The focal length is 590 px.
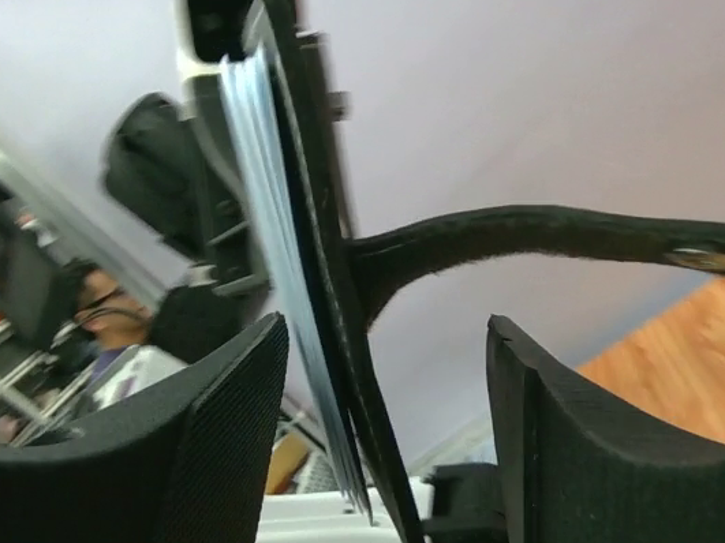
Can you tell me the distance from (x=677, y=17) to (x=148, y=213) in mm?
535

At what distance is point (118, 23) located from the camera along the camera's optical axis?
659 millimetres

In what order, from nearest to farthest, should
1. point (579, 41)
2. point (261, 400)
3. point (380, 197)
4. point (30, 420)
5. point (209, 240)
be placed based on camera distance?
point (261, 400), point (209, 240), point (579, 41), point (380, 197), point (30, 420)

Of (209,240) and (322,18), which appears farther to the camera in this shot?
(322,18)

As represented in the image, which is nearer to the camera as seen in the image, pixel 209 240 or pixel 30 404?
pixel 209 240

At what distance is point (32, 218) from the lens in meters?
0.757

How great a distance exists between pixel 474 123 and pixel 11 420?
165.32 inches

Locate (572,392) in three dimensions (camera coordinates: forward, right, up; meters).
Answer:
(0.093, 0.034, -0.019)

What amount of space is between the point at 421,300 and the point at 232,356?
2.074ft

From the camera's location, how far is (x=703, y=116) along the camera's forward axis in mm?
591

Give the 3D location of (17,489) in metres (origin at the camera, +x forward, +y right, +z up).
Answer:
(0.051, -0.028, -0.018)

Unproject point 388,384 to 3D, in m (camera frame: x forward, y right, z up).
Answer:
(0.798, 0.037, -0.152)

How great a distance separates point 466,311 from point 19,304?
54.8cm

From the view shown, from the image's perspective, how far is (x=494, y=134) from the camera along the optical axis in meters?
0.638

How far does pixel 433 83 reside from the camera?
62.7 centimetres

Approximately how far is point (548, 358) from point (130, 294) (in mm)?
743

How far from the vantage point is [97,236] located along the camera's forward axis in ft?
2.509

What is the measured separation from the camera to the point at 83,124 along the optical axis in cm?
71.5

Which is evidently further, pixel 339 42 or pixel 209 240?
pixel 339 42

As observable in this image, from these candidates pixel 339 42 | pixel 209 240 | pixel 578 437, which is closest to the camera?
pixel 578 437

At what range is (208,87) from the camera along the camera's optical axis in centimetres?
26.4

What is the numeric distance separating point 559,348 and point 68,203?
0.644m

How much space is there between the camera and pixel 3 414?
3.926m
